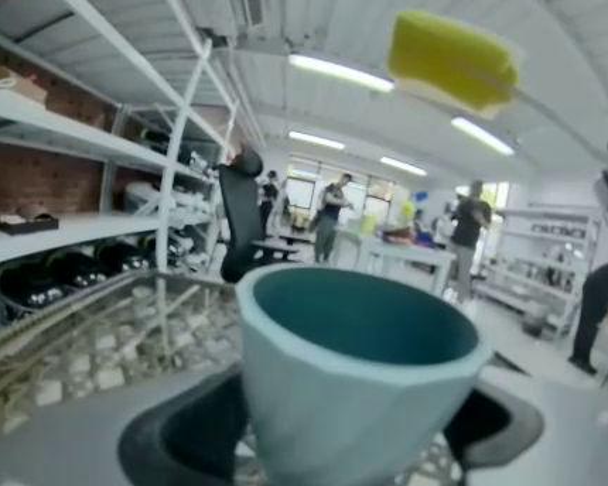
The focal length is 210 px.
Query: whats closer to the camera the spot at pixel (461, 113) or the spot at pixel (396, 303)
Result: Comparing the spot at pixel (461, 113) and the spot at pixel (396, 303), the smaller distance from the camera belongs to the spot at pixel (396, 303).
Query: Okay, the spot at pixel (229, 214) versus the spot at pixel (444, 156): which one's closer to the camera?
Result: The nearer to the camera, of the spot at pixel (229, 214) and the spot at pixel (444, 156), is the spot at pixel (229, 214).
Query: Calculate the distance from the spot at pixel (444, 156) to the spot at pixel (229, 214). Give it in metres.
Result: A straight line from the spot at pixel (444, 156) to the spot at pixel (229, 214) would be 4.79 metres long.
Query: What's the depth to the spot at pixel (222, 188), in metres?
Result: Looking through the camera, the spot at pixel (222, 188) is about 1.06 metres away.
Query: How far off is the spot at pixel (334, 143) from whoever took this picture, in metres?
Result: Relative to the camera, the spot at pixel (334, 143) sits at a depth of 4.55 metres.
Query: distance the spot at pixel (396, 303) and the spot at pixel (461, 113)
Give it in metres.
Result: Taking depth into account, the spot at pixel (396, 303) and the spot at pixel (461, 113) are 3.52 metres apart.
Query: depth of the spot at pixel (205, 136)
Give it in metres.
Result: The spot at pixel (205, 136) appears at a camera distance of 1.98 metres.
